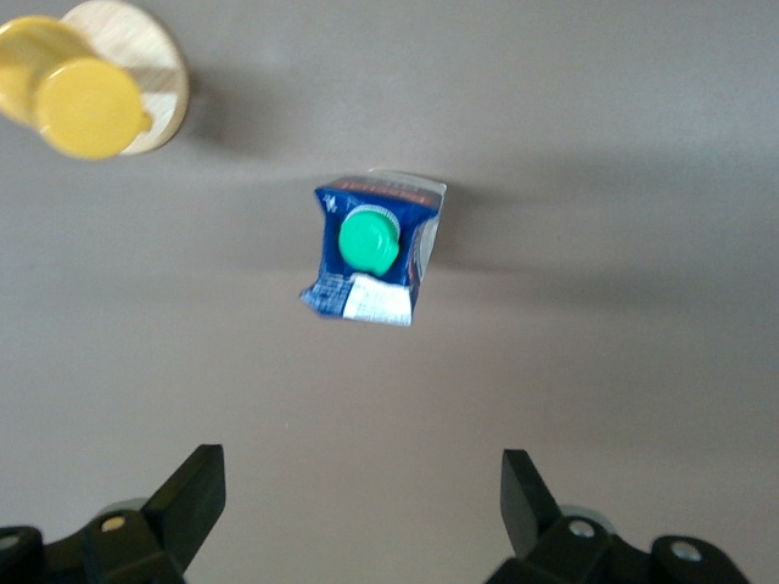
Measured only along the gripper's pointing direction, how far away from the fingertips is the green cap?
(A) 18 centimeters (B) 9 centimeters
B
